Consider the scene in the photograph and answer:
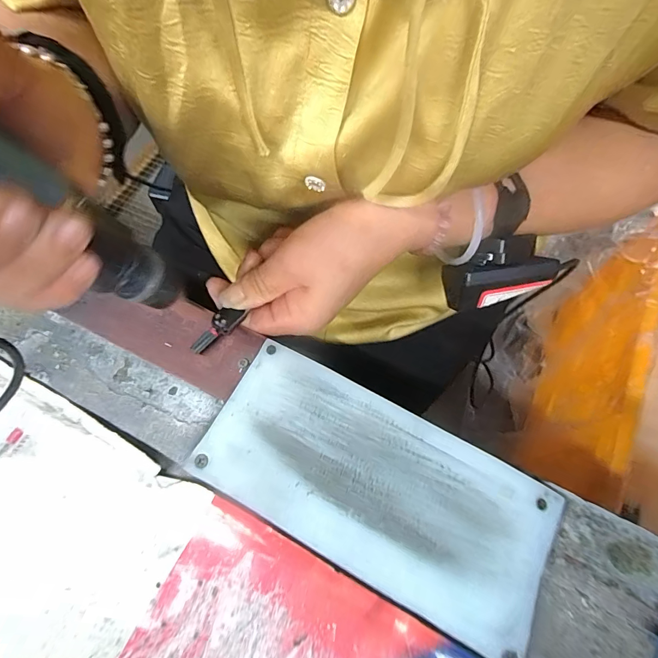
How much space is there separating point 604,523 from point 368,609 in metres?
0.139

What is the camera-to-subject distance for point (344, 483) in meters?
0.216

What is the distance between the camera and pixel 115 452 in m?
0.227

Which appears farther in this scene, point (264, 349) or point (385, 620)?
point (264, 349)

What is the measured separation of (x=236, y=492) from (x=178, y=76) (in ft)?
0.698

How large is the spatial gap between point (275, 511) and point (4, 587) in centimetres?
15.4

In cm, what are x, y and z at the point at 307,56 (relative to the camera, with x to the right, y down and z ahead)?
(-1.0, -12.3, 18.8)

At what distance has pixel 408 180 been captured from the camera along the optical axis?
0.666 ft

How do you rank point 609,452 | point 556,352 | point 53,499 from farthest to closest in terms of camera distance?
point 556,352
point 609,452
point 53,499

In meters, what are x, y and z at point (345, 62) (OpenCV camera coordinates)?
(0.007, -0.114, 0.178)

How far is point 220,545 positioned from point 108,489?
2.92 inches

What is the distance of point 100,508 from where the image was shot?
0.704ft

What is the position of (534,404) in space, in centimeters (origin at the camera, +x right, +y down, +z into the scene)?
(32.7, 12.3, 62.1)

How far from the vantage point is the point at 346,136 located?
0.193m

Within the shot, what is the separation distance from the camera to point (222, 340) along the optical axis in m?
0.257

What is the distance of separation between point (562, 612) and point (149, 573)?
0.221m

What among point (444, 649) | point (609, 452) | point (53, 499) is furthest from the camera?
point (609, 452)

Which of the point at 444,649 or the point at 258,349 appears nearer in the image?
the point at 444,649

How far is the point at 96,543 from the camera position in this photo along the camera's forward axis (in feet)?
0.678

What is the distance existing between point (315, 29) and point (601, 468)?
43.2 cm

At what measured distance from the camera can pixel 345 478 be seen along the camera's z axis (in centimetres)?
21.7

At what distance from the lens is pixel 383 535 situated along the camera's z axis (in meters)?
0.204

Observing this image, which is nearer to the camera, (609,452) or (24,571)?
(24,571)
